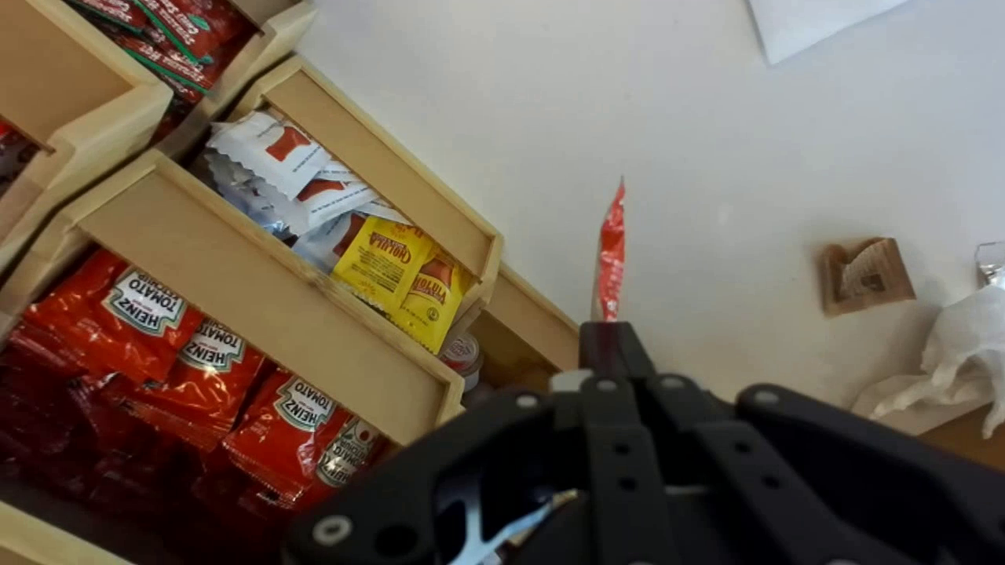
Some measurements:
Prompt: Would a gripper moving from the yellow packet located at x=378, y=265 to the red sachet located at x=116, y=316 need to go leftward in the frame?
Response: Yes

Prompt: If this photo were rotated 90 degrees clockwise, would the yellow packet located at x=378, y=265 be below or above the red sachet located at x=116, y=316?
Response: Below

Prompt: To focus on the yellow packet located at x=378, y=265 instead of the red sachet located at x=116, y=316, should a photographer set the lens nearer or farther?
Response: Farther

